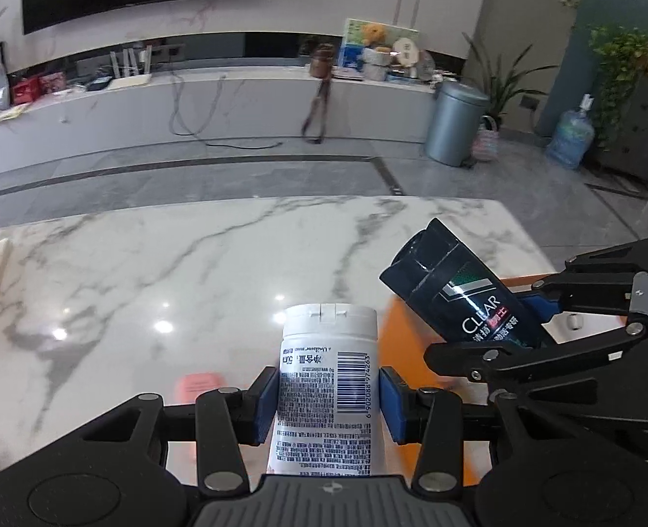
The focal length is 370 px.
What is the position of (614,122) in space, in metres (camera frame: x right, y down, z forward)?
(2.127, -1.100, 1.919)

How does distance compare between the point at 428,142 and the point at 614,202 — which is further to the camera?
the point at 614,202

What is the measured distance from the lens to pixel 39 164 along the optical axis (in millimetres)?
1417

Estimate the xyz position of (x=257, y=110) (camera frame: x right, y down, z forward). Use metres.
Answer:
(-0.309, -0.719, 1.590)

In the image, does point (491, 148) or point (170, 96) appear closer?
point (170, 96)

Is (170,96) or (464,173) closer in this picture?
(170,96)

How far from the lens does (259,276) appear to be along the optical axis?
46.9cm

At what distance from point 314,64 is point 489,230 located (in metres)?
1.333

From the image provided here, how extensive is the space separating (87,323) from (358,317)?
0.387 meters

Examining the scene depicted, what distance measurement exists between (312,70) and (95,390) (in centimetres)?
165.0

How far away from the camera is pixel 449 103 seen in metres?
1.566

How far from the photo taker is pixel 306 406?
13.3 cm

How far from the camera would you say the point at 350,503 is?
0.172ft

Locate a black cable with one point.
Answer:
(242, 147)

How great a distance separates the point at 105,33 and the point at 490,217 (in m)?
1.874

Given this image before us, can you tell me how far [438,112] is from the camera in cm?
164.4

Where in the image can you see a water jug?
[567,139]

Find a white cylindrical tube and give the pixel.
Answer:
(327,353)

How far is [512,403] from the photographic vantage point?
0.276 ft

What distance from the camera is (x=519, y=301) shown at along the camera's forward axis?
0.536ft
